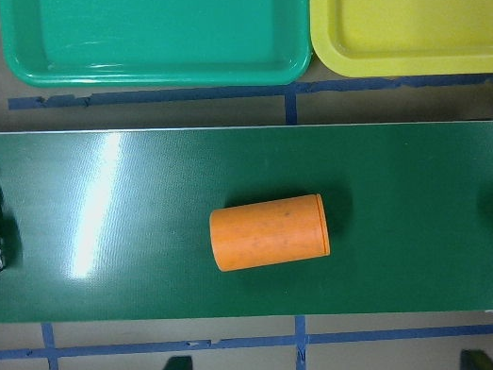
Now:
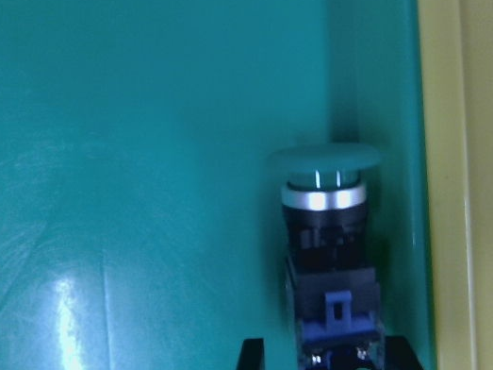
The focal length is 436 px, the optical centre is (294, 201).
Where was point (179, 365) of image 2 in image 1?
out of view
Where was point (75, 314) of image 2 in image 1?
out of view
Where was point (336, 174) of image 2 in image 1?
out of view
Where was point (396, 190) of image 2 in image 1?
out of view
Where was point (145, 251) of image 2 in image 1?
out of view
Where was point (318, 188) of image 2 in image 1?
out of view
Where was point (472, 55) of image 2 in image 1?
out of view
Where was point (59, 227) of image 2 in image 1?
out of view
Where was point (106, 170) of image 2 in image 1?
out of view
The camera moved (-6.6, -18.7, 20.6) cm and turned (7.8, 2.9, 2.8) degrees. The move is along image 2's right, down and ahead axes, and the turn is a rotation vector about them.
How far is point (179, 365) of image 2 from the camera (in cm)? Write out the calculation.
In image 1: out of view, so can't triangulate
Depth by eye ≈ 17.8 cm
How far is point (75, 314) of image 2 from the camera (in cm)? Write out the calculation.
In image 1: out of view, so can't triangulate
Depth by eye ≈ 17.4 cm
